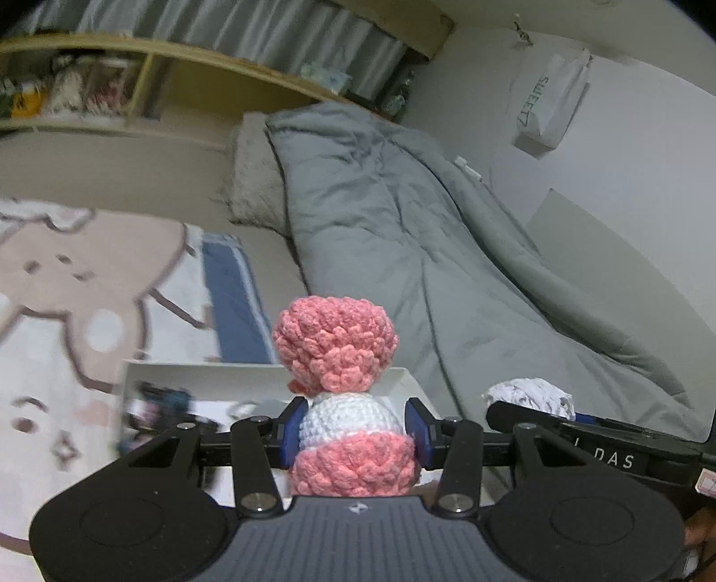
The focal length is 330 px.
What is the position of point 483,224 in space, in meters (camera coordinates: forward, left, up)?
(0.657, -0.268, 0.220)

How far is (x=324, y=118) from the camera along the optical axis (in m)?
0.644

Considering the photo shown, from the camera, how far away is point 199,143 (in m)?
0.833

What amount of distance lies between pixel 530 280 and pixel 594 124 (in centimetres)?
56.6

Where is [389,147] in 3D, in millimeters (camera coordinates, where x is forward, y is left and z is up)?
(781, -83, 468)

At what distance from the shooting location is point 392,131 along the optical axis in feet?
2.720

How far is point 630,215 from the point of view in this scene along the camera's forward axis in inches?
22.73

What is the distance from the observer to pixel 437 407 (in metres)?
0.373

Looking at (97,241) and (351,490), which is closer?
(351,490)

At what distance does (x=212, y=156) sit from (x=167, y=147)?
0.145m

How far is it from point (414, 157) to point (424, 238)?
1.096ft

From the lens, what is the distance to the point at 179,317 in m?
0.344

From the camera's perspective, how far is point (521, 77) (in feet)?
2.602

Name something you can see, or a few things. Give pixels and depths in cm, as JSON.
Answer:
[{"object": "pink-and-white crochet doll", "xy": [340, 394], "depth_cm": 13.3}]

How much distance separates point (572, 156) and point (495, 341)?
0.716 metres

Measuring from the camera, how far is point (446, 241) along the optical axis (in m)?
0.569

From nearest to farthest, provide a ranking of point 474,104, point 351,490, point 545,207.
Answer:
point 351,490 → point 545,207 → point 474,104

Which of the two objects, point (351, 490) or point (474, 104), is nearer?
point (351, 490)
